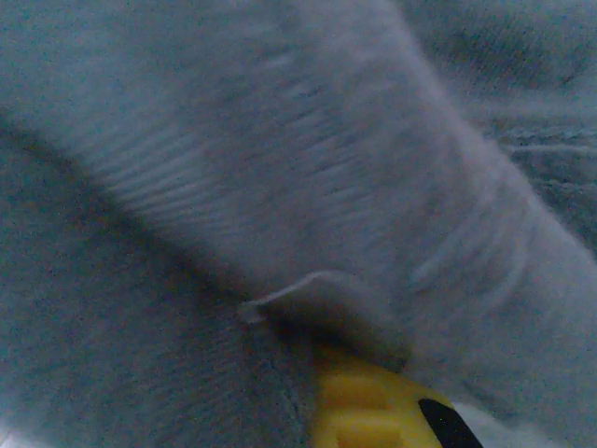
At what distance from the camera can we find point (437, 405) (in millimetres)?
62
